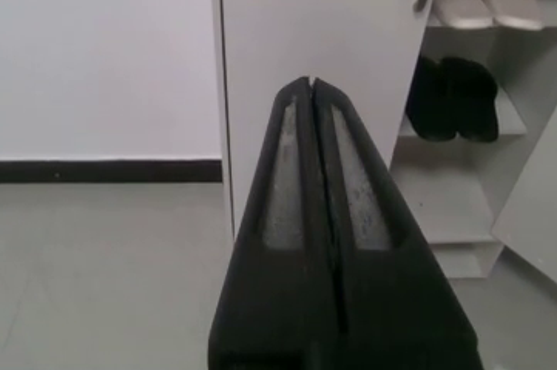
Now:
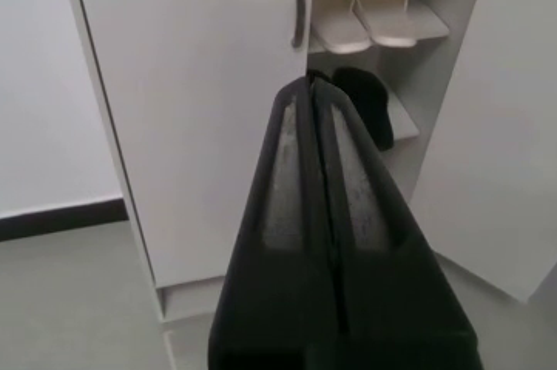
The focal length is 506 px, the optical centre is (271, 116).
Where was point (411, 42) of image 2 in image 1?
[538, 25]
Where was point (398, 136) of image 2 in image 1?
[503, 132]
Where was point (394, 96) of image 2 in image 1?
[502, 89]
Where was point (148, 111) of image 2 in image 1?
[261, 60]
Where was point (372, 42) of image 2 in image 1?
[494, 22]
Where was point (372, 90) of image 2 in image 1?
[480, 80]
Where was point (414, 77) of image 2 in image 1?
[527, 72]
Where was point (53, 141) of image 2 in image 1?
[158, 92]
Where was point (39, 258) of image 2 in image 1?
[128, 203]
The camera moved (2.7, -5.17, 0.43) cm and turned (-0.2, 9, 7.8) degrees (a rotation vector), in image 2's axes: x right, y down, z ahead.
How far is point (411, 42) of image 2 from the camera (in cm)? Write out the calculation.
Match in image 1: (538, 25)
Lens distortion: small
With the camera's turn undone = (538, 25) rotated by (0.2, -9, -7.8) degrees = (430, 1)
Parallax in y = 1 − 42 = -41 px
Pixels from centre = 1 − 116 = -115 px
Depth = (focal length × move down − pixels from centre × move ahead) ÷ parallax = (506 × (-5.17) − (-115) × 0.43) ÷ (-41) = (-2616.02 − (-49.45)) ÷ (-41) = -2566.57 ÷ (-41) = 62.6 cm
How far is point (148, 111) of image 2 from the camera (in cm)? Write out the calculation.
Match in image 1: (261, 60)
Lens distortion: small
With the camera's turn undone = (261, 60) rotated by (0.2, -9, -7.8) degrees = (173, 65)
Parallax in y = 65 − 111 = -46 px
Pixels from centre = 65 − 116 = -51 px
Depth = (focal length × move down − pixels from centre × move ahead) ÷ parallax = (506 × (-5.17) − (-51) × 0.43) ÷ (-46) = (-2616.02 − (-21.93)) ÷ (-46) = -2594.09 ÷ (-46) = 56.4 cm
